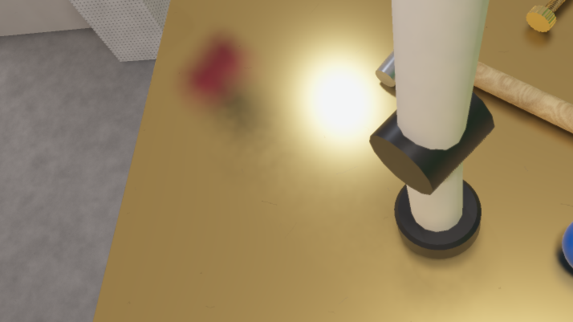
(1) Who is nearer to the camera, the bolt at [546, 14] or point [456, 0]?
(a) the bolt at [546, 14] (b) point [456, 0]
Solution: (b)
(2) What's the camera depth reading for point [441, 240]?
(a) 56.1cm (b) 499.4cm (c) 116.2cm (d) 240.9cm
Solution: (a)
(3) Is point [150, 265] farther from the camera than point [141, 6], or is it the other way around?
(a) point [150, 265] (b) point [141, 6]
Solution: (b)
(4) How far into the scene is point [468, 227], counting from the camera?
(a) 79.1cm (b) 56.0cm
Solution: (b)
(5) camera to point [499, 75] distance pls
(a) 63.1cm (b) 19.6cm (c) 35.2cm
Solution: (a)
(6) Give an estimate of the distance between the bolt at [546, 14] and point [150, 265].
(a) 50.9cm (b) 27.2cm
Solution: (a)
(7) Are the camera and point [405, 232] separated by more than 30cm?
(a) Yes (b) No
Solution: (a)
